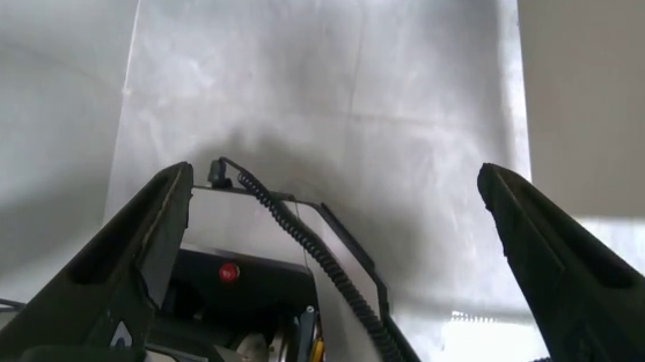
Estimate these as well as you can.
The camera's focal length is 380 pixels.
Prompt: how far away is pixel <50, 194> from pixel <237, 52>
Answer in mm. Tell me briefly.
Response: Just about 496 millimetres.

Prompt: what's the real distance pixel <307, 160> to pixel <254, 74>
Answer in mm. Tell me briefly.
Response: That's roughly 232 millimetres.

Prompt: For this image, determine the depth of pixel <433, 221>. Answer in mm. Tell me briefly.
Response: I'd estimate 731 millimetres.

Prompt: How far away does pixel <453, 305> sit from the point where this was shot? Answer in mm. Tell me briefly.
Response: Somewhere near 715 millimetres.

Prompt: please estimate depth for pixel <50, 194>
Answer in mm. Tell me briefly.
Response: Maybe 748 millimetres.

